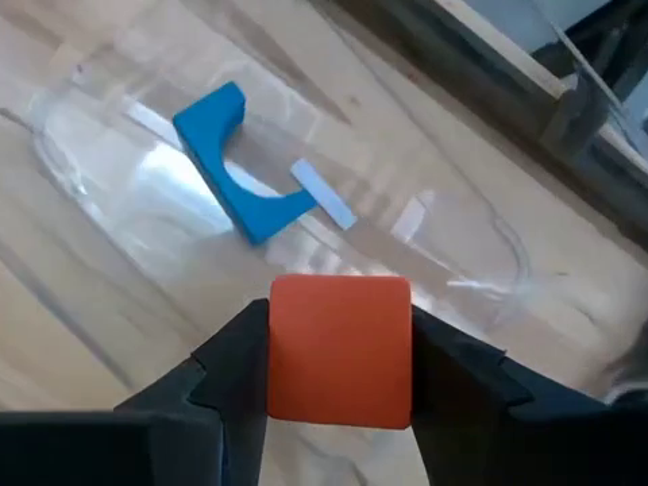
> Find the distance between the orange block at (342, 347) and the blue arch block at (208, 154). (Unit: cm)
11
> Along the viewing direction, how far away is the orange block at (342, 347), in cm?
9
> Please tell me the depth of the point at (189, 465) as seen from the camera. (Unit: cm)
5
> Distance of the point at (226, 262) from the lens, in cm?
20
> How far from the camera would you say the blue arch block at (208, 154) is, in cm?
17
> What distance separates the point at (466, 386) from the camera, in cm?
7
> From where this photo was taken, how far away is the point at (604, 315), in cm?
24
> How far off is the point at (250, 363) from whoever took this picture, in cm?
8
